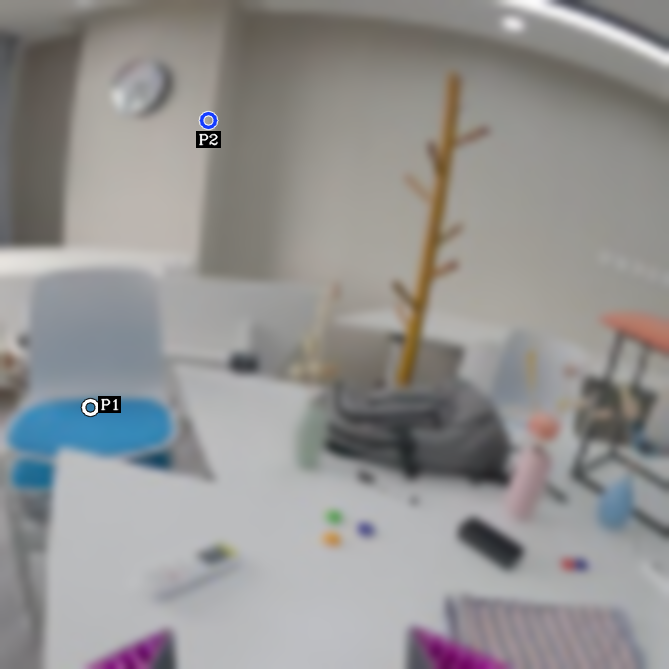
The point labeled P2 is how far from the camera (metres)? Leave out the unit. 2.65
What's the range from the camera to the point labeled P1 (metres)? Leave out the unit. 1.32
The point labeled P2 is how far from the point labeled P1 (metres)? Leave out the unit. 1.94
